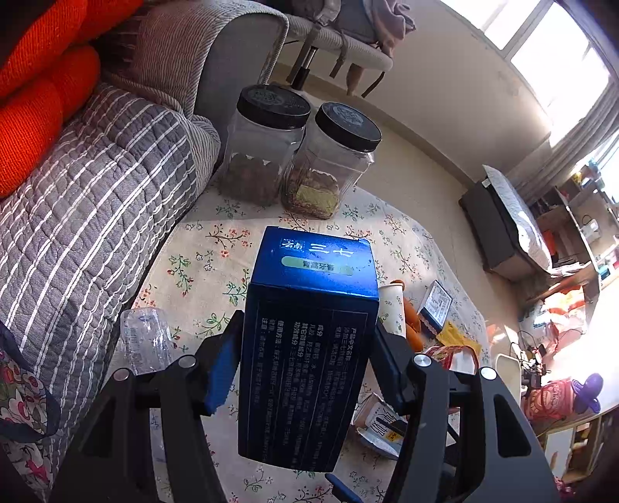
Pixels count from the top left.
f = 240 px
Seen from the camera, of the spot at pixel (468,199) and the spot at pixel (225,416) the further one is the spot at pixel (468,199).
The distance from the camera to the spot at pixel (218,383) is 7.1 centimetres.
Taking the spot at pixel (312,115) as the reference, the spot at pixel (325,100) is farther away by 101.1 centimetres.
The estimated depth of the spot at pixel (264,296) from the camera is 9.3 centimetres.
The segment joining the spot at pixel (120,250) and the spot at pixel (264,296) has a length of 17.4 centimetres.
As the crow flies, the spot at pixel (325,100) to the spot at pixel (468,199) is 112.2 centimetres.
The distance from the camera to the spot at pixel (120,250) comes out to 17.1 centimetres.
